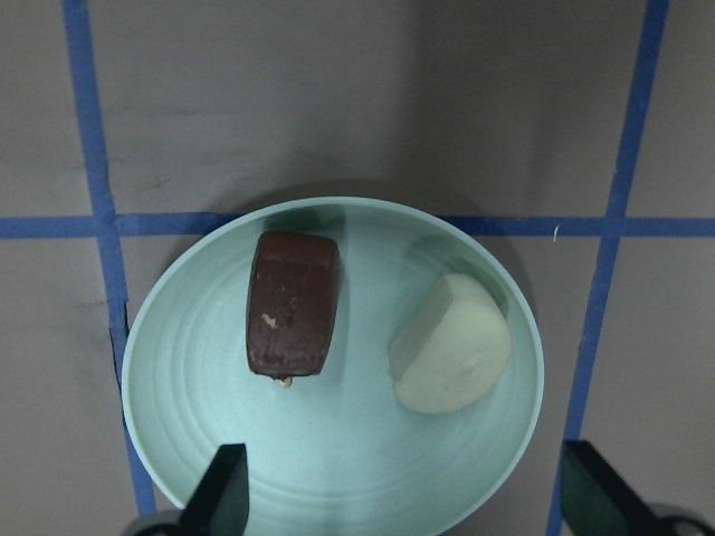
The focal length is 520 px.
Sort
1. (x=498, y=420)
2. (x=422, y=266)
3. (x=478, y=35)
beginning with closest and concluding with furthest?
(x=478, y=35), (x=422, y=266), (x=498, y=420)

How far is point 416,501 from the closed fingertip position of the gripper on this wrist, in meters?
0.143

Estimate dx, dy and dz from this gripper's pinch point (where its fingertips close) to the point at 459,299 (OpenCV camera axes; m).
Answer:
(0.030, -0.045, 0.060)

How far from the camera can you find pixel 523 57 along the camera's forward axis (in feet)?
0.733

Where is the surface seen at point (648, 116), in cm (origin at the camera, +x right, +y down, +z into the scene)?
(13.1, -6.9, 23.6)

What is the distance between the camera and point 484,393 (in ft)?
0.762

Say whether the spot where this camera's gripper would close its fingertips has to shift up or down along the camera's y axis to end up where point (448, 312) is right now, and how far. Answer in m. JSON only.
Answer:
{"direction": "up", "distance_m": 0.039}

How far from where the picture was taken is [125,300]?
247 millimetres

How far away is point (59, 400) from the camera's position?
26.3 cm

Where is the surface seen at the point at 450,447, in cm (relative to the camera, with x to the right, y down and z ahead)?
(4.8, 9.8, 28.2)

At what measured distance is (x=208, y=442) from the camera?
267mm

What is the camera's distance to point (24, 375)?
10.10 inches

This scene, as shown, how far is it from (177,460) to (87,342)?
2.89 inches

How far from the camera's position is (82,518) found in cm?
28.9

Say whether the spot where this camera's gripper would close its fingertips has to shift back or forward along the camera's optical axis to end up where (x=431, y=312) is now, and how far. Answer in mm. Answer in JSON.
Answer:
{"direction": "forward", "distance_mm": 71}

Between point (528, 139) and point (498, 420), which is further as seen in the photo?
point (498, 420)

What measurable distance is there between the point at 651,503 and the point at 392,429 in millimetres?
176

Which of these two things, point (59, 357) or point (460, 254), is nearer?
point (460, 254)

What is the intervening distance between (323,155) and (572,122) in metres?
0.114

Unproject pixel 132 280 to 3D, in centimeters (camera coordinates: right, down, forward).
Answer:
(-10.9, 0.6, 24.4)

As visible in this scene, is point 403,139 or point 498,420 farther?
point 498,420

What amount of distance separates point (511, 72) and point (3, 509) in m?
0.347

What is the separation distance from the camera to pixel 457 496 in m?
0.277

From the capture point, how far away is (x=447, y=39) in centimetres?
21.9

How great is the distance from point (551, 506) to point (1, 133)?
1.139 feet

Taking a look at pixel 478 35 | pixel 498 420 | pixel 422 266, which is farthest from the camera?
pixel 498 420

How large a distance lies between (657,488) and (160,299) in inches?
12.08
